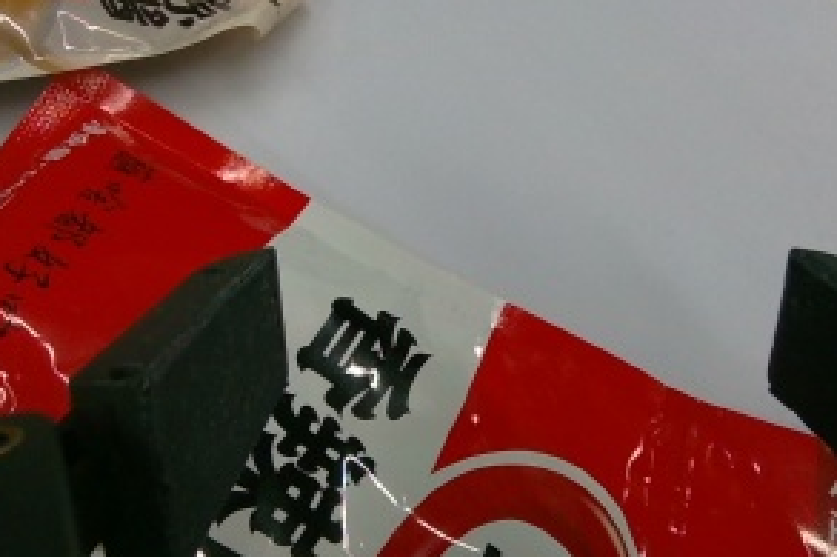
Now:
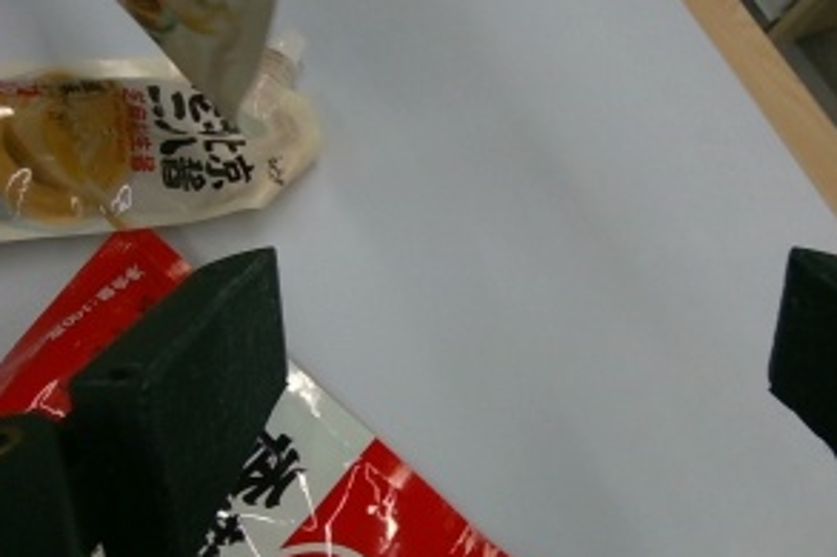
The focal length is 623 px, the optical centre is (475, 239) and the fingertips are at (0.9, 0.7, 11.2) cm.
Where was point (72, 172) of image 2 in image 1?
out of view
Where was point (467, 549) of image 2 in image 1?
[661, 410]
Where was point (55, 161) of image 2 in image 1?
out of view
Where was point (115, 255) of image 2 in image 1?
[57, 112]
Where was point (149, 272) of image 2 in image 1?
[118, 125]
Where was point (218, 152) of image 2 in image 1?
out of view
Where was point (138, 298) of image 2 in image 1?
[109, 155]
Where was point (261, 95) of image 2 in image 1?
out of view
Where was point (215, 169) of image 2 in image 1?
[178, 7]
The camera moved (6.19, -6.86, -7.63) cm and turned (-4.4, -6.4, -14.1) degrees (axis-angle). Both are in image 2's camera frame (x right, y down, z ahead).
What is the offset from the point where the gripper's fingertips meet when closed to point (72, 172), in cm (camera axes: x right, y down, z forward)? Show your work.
Same point in image 1: out of view, so can't triangulate
Estimated depth ≈ 22.5 cm
Right of the camera = (x − centre x) × depth ÷ focal length = (72 − 475) × 22.5 ÷ 623 = -14.6 cm
Down from the camera = (y − centre y) × depth ÷ focal length = (172 − 239) × 22.5 ÷ 623 = -2.4 cm
Offset = (right, down, depth) − fingertips = (-14.6, -2.4, 22.5) − (0.9, 0.7, 11.2) = (-15.5, -3.1, 11.3) cm
Between the fingers? no
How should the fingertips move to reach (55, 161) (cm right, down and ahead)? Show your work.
Same point in image 1: out of view, so can't triangulate
Estimated depth ≈ 22.4 cm
Right of the camera ≈ -15.3 cm
Down from the camera ≈ -2.8 cm
Offset = (right, down, depth) − fingertips = (-15.3, -2.8, 22.4) − (0.9, 0.7, 11.2) = (-16.2, -3.5, 11.2) cm
Between the fingers? no
